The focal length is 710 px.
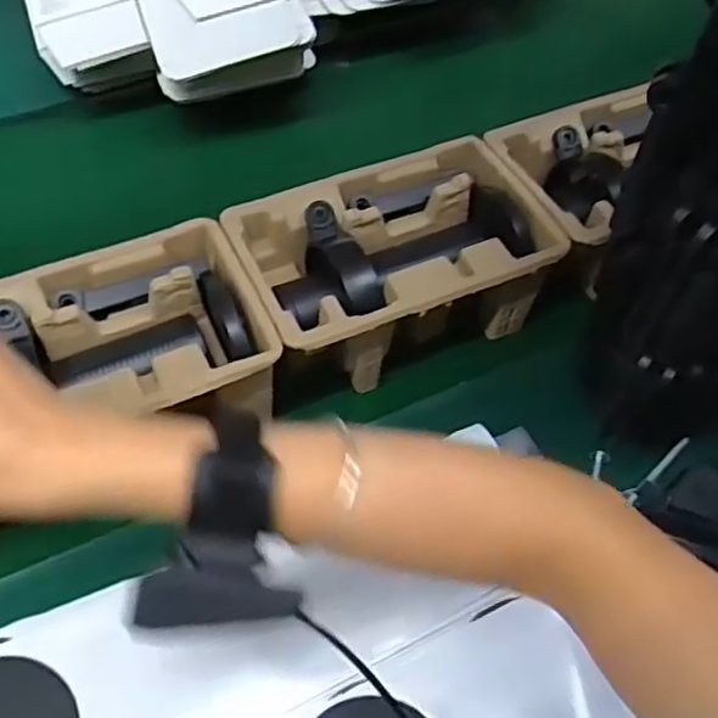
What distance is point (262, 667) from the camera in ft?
1.354

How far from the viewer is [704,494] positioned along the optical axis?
480 millimetres

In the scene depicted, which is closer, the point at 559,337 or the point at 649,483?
the point at 649,483

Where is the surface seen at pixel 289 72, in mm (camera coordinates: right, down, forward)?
(-74, -303, 749)

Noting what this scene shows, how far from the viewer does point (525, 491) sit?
30.1 centimetres

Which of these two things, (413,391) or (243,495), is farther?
(413,391)

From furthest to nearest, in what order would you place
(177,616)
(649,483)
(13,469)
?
(649,483) > (177,616) > (13,469)

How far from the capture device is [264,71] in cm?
73.8

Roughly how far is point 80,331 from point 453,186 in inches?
11.67

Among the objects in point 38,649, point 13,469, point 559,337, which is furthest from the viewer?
point 559,337

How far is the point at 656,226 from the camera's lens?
1.301ft

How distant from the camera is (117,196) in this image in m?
0.913

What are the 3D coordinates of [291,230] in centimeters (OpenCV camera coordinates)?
(-5.1, -9.7, 53.5)

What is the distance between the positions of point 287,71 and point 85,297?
38.1 centimetres

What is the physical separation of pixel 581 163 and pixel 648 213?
217mm

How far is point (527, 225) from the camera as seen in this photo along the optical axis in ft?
1.751

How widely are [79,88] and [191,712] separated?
2.098 feet

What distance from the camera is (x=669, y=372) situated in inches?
17.26

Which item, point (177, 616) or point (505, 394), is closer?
point (177, 616)

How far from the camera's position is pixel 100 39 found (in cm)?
73.8

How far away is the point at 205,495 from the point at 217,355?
0.245 metres

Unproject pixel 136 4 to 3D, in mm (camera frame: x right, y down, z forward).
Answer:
(-236, -377, 753)

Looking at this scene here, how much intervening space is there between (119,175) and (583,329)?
0.631 m
